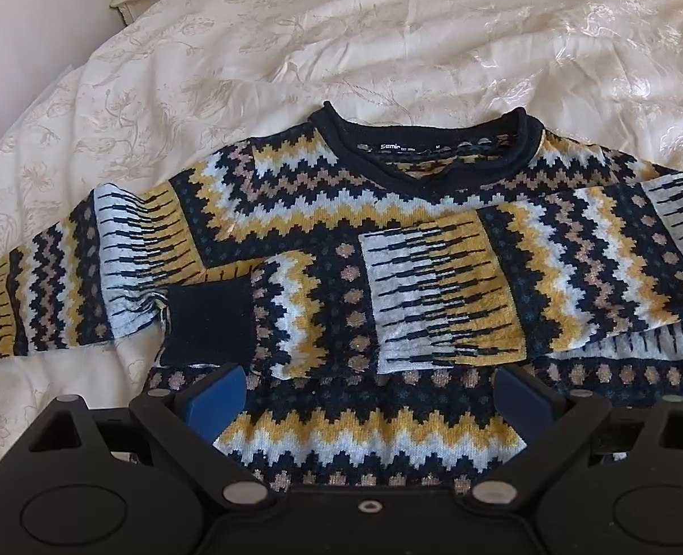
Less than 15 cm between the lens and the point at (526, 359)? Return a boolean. False
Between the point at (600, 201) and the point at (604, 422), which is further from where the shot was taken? point at (600, 201)
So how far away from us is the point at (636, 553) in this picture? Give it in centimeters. 3.6
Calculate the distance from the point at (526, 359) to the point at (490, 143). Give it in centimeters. 18.1
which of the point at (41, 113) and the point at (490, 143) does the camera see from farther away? point at (41, 113)
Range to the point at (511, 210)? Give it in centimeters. 27.3
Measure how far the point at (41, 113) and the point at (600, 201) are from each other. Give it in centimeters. 69.6
